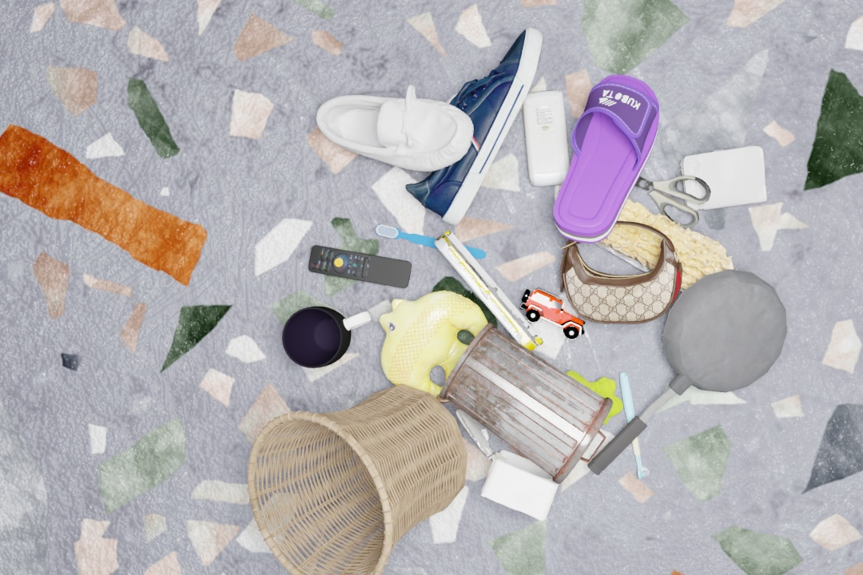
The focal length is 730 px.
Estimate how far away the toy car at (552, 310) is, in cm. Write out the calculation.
Opposite edges: (521, 299), (583, 327)
Real span parallel to the image plane ≈ 9.7 cm
Span in the image = √((583 − 521)² + (327 − 299)²) = 68 px
Distance = focal length × real span / span in the image = 730 × 9.7 / 68 = 104.1 cm
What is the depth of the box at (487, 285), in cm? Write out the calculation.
Opposite edges: (441, 236), (534, 349)
Real span parallel to the image plane ≈ 20.7 cm
Span in the image = √((534 − 441)² + (349 − 236)²) = 146 px
Distance = focal length × real span / span in the image = 730 × 20.7 / 146 = 103.5 cm
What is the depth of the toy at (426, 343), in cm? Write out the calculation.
Opposite edges: (378, 321), (487, 322)
Real span parallel to the image plane ≈ 15.6 cm
Span in the image = √((487 − 378)² + (322 − 321)²) = 109 px
Distance = focal length × real span / span in the image = 730 × 15.6 / 109 = 104.5 cm
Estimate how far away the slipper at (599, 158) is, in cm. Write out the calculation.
Opposite edges: (638, 79), (568, 239)
Real span parallel to the image plane ≈ 23.3 cm
Span in the image = √((638 − 568)² + (239 − 79)²) = 175 px
Distance = focal length × real span / span in the image = 730 × 23.3 / 175 = 97.2 cm
